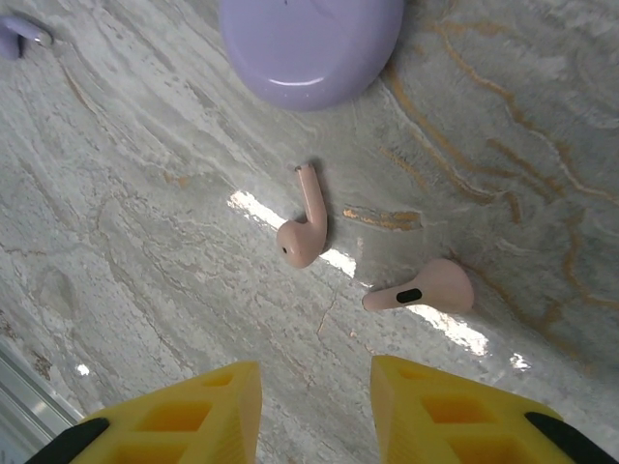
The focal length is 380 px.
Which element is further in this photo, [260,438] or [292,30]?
[260,438]

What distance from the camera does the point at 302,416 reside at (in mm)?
147

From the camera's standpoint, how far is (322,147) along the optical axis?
11.6cm

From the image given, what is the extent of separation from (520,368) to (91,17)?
191 millimetres

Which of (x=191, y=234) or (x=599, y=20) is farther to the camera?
(x=191, y=234)

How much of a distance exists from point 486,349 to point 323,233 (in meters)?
0.059

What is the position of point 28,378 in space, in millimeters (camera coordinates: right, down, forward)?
(-183, 95, 242)

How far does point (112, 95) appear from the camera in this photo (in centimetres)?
14.8

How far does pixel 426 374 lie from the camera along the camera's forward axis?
0.079 metres

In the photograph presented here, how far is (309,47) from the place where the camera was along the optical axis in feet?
0.295

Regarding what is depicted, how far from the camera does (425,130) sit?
0.336 ft

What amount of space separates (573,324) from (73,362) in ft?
0.786

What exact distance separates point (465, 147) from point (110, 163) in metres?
0.139

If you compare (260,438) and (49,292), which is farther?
(49,292)

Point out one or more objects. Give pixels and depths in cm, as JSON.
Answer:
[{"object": "lavender round disc", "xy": [309, 43], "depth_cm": 9.0}, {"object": "small lavender earbud", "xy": [18, 31], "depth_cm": 15.6}]

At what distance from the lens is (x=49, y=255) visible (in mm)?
195

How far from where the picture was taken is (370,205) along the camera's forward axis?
0.114 m

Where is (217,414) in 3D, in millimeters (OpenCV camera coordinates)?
(-16, 32, 65)
